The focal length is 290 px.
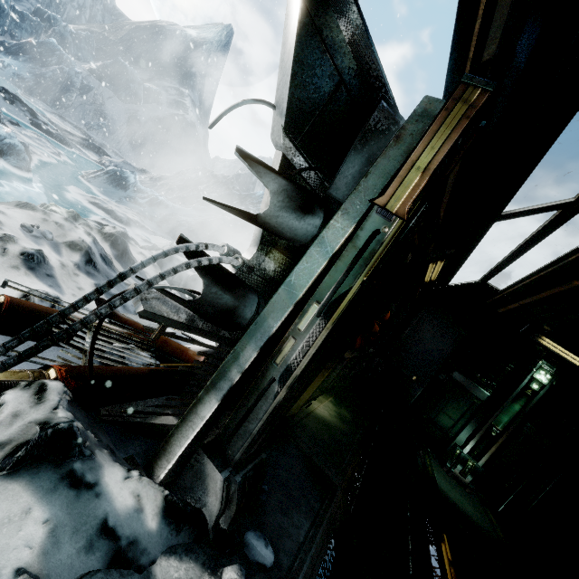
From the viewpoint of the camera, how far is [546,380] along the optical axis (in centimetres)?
765

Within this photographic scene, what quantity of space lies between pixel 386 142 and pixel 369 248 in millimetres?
913

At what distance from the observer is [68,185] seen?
10.7 metres

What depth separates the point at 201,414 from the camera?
5.55 feet

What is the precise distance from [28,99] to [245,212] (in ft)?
118

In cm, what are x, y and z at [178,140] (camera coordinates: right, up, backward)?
(-1602, 2151, -4184)

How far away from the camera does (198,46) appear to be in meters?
55.9

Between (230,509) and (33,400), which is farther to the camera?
(230,509)

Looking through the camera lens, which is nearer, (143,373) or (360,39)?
(360,39)

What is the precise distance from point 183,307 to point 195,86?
214 feet

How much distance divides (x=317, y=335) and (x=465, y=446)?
9.12 meters

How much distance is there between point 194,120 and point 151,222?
4294cm

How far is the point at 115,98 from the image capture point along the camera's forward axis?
37.7m

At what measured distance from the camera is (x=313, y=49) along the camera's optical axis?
150 cm

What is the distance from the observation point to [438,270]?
4633 mm

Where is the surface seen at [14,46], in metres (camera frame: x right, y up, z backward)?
(-27.50, 24.33, -29.00)

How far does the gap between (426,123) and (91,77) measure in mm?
49884

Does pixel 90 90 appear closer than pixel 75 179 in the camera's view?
No

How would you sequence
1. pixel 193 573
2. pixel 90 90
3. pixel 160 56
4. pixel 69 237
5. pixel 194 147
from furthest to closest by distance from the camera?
pixel 160 56, pixel 194 147, pixel 90 90, pixel 69 237, pixel 193 573

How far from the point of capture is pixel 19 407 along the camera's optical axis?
1.43 m

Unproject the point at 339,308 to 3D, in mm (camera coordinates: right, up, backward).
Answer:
(251, -97, -1447)

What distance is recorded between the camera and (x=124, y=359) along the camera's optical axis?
2.58 m

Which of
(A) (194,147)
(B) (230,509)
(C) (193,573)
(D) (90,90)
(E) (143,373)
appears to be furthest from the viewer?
(A) (194,147)
